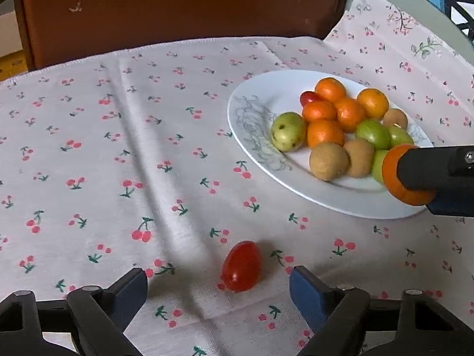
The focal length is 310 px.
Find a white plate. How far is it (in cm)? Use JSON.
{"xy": [268, 95], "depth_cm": 28.6}
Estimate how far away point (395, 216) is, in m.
0.19
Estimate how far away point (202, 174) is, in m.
0.22
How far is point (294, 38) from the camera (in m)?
0.40
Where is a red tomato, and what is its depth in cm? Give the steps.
Location: (242, 266)
Edges: (241, 241), (241, 291)
Size in pixels = 291 - 241 = 50 px
Physical size ≈ 2.7 cm
Distance = focal length · physical size / size in pixels = 310 · 2.7 / 50 = 16.7 cm
